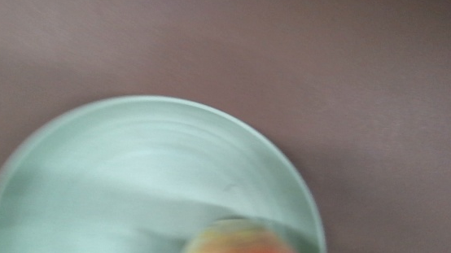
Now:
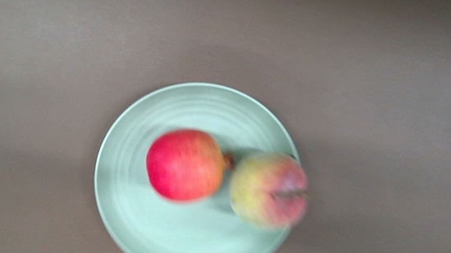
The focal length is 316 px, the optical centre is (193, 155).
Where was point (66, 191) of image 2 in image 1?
out of view
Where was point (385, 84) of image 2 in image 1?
out of view
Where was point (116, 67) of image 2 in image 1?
[40, 59]
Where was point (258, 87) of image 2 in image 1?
[267, 114]
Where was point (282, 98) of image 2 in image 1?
[302, 135]
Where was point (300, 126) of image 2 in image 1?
[327, 181]
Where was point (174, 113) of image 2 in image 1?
[128, 142]
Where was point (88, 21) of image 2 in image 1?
out of view
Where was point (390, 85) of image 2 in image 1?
out of view
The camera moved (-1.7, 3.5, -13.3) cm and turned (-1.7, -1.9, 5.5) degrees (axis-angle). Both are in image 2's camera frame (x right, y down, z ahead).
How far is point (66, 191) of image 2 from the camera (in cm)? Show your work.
Match in image 1: out of view, so can't triangulate
Depth by eye ≈ 37.8 cm
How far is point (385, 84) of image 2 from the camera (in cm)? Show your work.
Match in image 1: out of view, so can't triangulate
Depth by eye ≈ 33.8 cm
